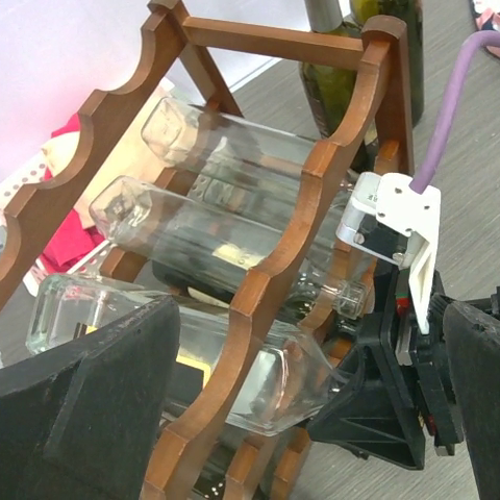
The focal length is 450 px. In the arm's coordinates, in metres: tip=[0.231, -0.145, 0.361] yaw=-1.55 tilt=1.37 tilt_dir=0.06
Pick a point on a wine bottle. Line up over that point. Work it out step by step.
Wine bottle: at (328, 82)
Going straight down, the gripper lands at: (355, 377)
Gap right in the image ≈ -0.020 m
Gap up in the image ≈ 0.284 m
Image right, in the arm's axes = (cos(yaw), sin(yaw)) = (cos(-1.55), sin(-1.55)) = (0.021, -1.000)
Image up, in the arm's axes = (-sin(yaw), cos(yaw)) = (1.000, 0.021)
Move = gap right · image right + gap up · image up = -0.020 · (0.021, -1.000) + 0.284 · (1.000, 0.021) = (0.284, 0.026) m
Goal = tip + move = (0.231, -0.145) + (0.284, 0.026) = (0.515, -0.119) m
Length of the move = √(0.284² + 0.026²) = 0.285 m
Lined up before the move (within 0.02 m)? 0.285 ≥ 0.02, so no
